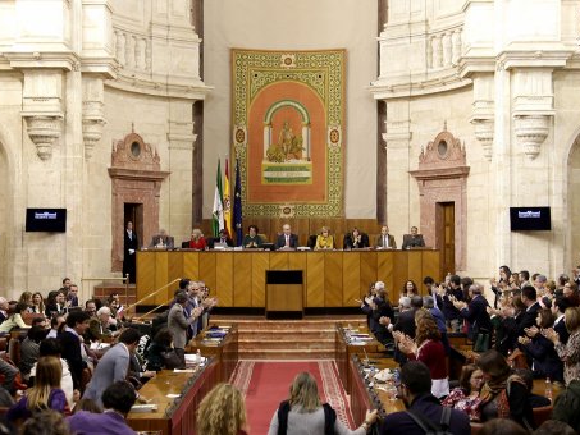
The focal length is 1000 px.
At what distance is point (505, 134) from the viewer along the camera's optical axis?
17.5 m

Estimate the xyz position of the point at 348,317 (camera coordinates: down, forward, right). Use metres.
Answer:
(1.82, 18.17, 1.07)

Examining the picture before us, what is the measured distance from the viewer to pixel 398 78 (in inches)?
835

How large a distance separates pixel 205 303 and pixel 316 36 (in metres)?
9.77

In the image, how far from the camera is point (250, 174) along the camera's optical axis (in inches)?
893

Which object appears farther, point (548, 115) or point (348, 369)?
point (548, 115)

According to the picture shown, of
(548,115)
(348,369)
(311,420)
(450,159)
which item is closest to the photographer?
(311,420)

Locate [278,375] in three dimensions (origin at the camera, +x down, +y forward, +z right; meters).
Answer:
(2.32, 14.67, -0.17)

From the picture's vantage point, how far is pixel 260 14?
74.3 ft

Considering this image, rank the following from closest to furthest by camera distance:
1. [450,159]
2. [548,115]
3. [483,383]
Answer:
1. [483,383]
2. [548,115]
3. [450,159]

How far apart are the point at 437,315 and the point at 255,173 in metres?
11.6

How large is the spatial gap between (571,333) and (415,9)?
1466cm

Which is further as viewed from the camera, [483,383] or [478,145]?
[478,145]

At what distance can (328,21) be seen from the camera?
22.6m

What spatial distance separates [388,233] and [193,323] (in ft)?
24.7

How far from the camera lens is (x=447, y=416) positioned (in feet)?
16.2

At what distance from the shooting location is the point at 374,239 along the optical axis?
21.6m

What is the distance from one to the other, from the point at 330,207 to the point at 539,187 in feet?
20.4

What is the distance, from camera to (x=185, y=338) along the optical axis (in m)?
12.3

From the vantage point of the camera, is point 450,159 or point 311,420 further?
point 450,159

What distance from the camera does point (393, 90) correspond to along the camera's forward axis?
2129cm

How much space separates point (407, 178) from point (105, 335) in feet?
33.7

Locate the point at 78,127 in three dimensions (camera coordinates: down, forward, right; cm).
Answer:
(-164, 1815, -384)
